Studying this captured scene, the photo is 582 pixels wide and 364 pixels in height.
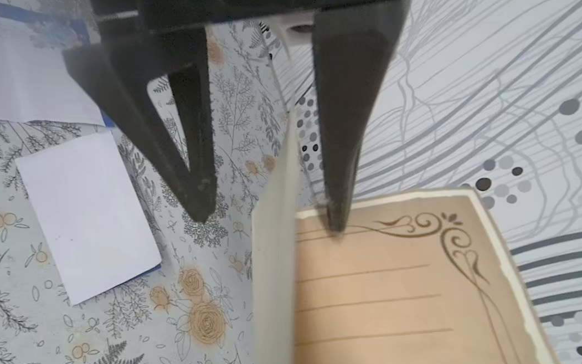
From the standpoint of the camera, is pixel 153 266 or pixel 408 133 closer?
pixel 153 266

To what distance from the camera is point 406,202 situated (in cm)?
16.0

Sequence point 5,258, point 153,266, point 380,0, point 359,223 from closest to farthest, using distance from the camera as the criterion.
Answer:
point 380,0 < point 359,223 < point 5,258 < point 153,266

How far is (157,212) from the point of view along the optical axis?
37.9 centimetres

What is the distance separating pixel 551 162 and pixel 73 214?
48.3cm

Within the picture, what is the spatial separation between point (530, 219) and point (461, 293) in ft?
1.188

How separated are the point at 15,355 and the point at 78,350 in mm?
44

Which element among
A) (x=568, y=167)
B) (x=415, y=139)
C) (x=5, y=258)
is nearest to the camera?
(x=5, y=258)

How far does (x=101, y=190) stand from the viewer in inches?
13.54

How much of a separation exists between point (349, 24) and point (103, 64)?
74mm

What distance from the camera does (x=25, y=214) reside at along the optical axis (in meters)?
0.289

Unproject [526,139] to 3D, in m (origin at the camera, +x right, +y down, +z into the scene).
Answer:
(0.254, -0.040, 0.442)

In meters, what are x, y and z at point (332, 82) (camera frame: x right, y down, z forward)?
(0.010, -0.024, 0.103)

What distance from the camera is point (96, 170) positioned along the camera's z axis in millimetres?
349

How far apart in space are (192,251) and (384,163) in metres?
0.299

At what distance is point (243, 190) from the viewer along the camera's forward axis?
0.479 meters

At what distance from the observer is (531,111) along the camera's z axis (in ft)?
1.448

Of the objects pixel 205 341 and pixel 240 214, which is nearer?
pixel 205 341

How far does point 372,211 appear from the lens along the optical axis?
15.8 cm

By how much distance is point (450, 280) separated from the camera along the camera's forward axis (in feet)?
0.454

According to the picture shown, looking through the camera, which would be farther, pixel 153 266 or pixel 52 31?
pixel 52 31

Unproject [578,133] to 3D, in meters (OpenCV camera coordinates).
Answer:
(0.287, -0.042, 0.414)

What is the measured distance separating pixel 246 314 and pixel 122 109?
320 millimetres
